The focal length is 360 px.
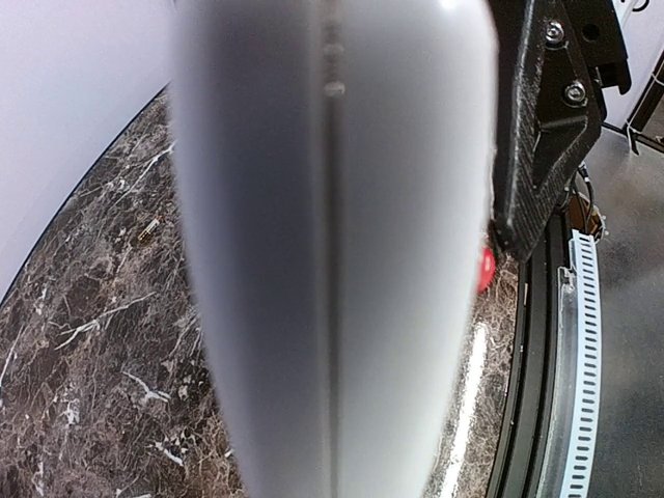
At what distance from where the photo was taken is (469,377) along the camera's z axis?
0.335 metres

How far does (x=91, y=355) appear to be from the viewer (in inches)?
14.24

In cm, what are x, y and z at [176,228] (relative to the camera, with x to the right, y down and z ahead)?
(-19.9, -2.9, 45.6)

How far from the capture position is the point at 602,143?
20.52 inches

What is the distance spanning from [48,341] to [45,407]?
0.091 metres

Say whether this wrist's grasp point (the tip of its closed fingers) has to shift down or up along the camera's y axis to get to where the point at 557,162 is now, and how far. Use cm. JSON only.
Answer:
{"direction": "up", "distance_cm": 7.8}

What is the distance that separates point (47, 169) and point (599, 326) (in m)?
0.862

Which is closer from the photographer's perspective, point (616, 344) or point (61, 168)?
point (616, 344)

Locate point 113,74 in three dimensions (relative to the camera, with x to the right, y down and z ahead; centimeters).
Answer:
(-41.1, -34.4, 55.5)

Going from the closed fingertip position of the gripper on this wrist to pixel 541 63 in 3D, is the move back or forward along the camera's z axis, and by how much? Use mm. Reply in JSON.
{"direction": "back", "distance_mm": 26}

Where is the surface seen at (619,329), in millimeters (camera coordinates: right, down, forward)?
(380, 102, 338)

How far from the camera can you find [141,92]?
646mm

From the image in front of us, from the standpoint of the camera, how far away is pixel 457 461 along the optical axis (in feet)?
0.950

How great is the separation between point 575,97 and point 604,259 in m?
0.445

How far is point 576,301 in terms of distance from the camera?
36.5cm

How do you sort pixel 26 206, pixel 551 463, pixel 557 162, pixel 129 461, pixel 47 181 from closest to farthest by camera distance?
pixel 557 162, pixel 551 463, pixel 129 461, pixel 26 206, pixel 47 181

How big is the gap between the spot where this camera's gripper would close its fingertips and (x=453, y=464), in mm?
279

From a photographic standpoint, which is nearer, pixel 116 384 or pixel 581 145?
pixel 581 145

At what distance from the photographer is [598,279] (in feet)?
1.240

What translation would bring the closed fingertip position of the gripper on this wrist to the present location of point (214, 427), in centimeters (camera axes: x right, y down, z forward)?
(-11.3, 12.7, 22.8)

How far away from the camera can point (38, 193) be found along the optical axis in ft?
1.538

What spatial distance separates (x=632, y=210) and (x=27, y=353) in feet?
3.129

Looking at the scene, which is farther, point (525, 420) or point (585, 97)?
point (525, 420)

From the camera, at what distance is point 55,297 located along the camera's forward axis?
407 millimetres

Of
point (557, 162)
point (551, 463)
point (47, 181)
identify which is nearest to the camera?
point (557, 162)

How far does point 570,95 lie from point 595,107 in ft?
0.044

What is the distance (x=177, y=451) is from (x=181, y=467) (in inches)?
0.67
